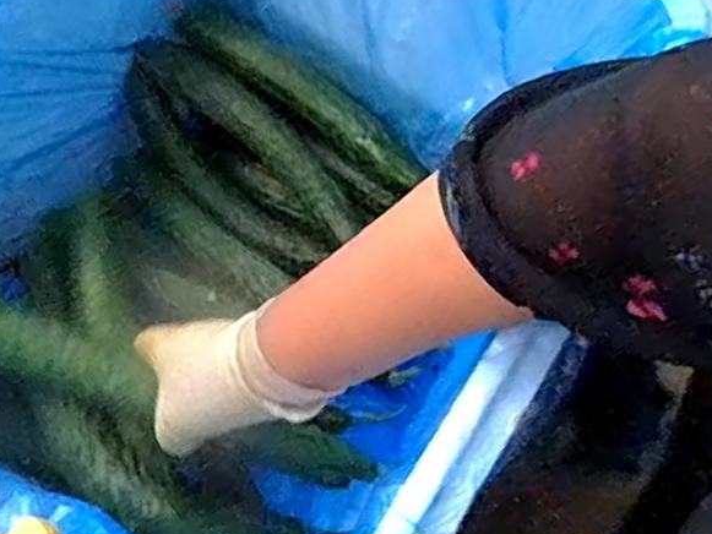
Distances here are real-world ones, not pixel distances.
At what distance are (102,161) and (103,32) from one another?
96mm

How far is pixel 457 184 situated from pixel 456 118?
0.918 ft

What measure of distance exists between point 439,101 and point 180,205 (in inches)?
8.10

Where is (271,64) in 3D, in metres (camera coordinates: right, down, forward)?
(-0.065, -0.149, 0.618)

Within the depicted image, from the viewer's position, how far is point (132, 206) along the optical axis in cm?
62.3

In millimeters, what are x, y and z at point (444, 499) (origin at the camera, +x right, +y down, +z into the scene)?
(37, 100, 353)

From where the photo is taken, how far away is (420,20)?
55.4 centimetres

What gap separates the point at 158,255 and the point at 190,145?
10.4 cm

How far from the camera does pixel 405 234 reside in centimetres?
38.3

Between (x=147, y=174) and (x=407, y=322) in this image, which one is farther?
(x=147, y=174)

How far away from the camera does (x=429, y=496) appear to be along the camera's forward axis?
1.153ft

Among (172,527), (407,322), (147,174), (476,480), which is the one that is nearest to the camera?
(476,480)

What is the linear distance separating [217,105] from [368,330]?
0.985 ft

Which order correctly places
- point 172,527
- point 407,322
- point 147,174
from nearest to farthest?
1. point 407,322
2. point 172,527
3. point 147,174

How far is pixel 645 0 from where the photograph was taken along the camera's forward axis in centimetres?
46.5

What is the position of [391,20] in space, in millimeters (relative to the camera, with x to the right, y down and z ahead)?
(21, -163, 561)

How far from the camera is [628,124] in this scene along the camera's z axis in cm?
28.1

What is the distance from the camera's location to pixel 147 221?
2.030ft

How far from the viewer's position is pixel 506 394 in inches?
14.78

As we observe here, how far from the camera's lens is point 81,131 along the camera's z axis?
610mm

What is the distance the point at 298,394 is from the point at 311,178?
23.4cm

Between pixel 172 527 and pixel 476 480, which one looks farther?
pixel 172 527

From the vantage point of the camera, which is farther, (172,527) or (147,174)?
(147,174)
